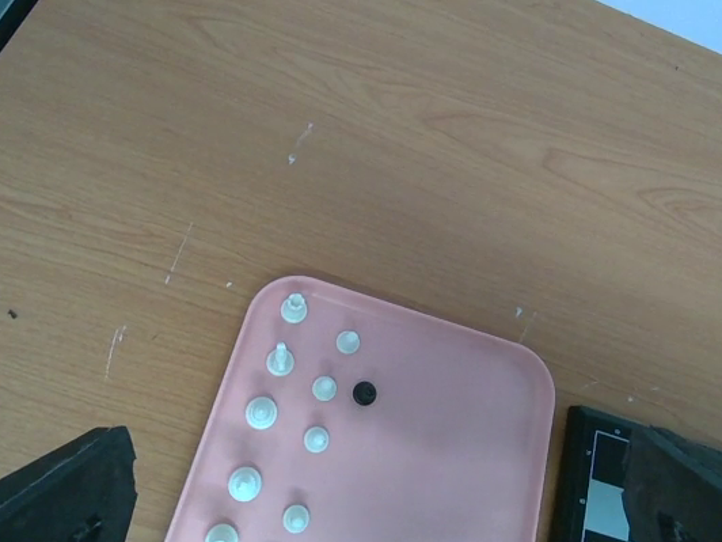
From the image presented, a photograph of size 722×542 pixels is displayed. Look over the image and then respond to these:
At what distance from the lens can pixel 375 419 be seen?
35.1cm

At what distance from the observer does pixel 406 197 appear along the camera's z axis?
16.09 inches

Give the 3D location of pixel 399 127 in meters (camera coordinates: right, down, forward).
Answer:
(0.032, -0.116, 0.428)

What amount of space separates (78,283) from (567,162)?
388 mm

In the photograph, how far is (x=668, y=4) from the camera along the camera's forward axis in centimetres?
50.3

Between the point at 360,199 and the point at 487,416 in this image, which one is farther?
the point at 360,199

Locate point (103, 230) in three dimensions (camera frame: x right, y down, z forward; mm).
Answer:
(-173, -27, 360)

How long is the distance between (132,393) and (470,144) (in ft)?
1.02

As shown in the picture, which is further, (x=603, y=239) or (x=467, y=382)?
(x=603, y=239)

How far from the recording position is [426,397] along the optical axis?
362 millimetres

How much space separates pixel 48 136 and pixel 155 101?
0.251 feet

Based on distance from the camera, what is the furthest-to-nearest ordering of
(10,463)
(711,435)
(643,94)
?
(643,94) → (711,435) → (10,463)

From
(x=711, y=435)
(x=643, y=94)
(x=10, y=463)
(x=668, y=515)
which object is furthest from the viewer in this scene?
(x=643, y=94)

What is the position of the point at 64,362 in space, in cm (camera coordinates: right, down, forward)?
(-18.3, 5.6, 33.1)

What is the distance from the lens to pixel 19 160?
36.4cm

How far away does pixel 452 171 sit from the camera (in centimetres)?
42.4

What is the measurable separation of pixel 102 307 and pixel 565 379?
0.33 metres

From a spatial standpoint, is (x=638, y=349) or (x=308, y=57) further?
(x=308, y=57)

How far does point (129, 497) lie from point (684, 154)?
20.91 inches

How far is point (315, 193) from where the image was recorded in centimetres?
39.6

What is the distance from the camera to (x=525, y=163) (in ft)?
1.44

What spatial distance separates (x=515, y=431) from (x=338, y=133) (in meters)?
0.26

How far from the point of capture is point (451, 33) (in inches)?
18.47
